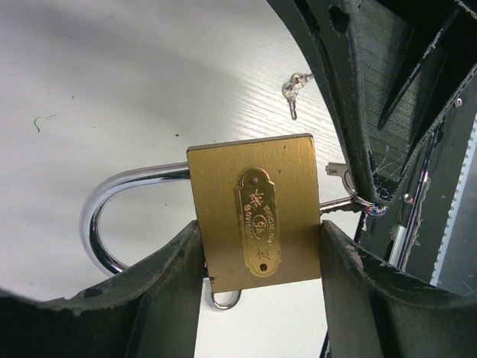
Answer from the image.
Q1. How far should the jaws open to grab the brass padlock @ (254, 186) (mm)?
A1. 49 mm

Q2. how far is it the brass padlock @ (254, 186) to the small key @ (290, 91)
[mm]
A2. 204 mm

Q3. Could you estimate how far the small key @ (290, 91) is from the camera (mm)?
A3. 313 mm

